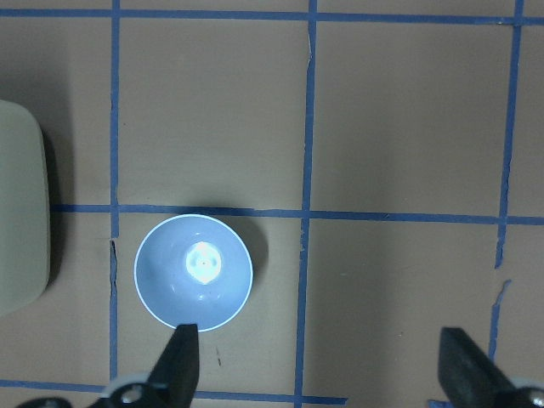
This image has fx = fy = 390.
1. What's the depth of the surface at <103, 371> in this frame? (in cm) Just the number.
52.0
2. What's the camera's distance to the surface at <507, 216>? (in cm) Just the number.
47.8
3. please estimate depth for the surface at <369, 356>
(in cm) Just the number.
50.1
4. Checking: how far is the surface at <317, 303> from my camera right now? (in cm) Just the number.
49.9
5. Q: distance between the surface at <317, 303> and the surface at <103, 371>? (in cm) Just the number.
29.7
